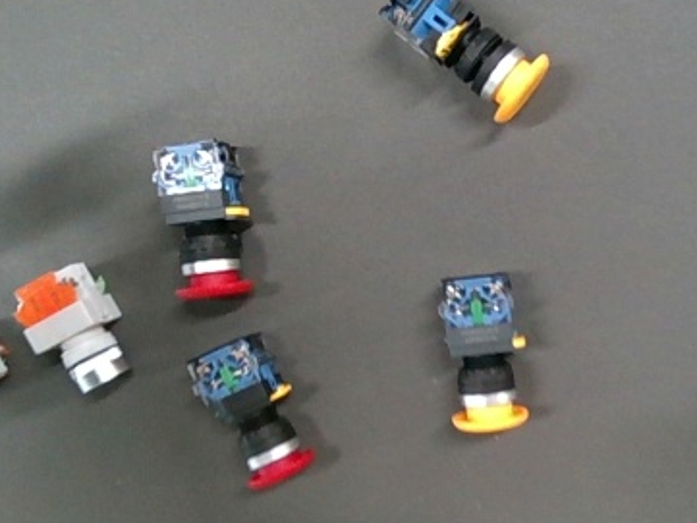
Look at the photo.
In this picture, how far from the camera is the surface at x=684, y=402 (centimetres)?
Approximately 36.7 cm.
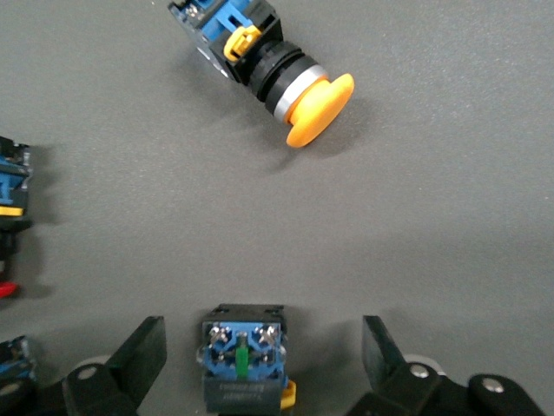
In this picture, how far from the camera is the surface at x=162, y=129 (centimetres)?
Approximately 16.9 cm.
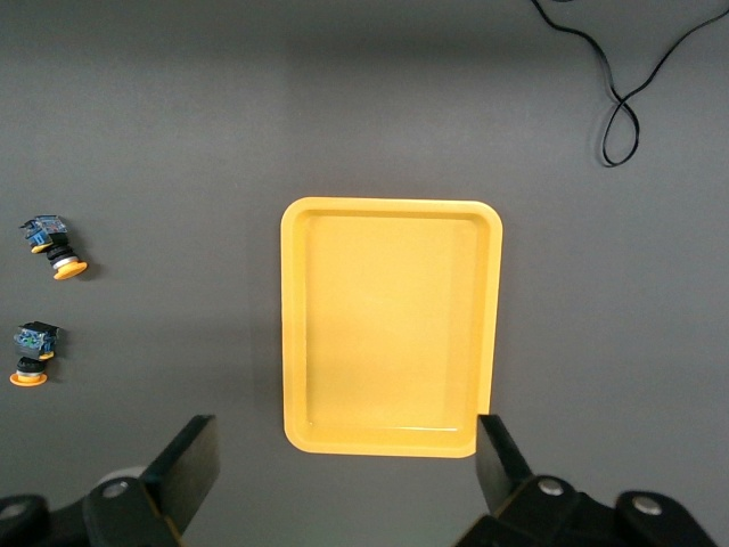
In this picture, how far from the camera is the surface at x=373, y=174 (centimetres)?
Approximately 54.2 cm.
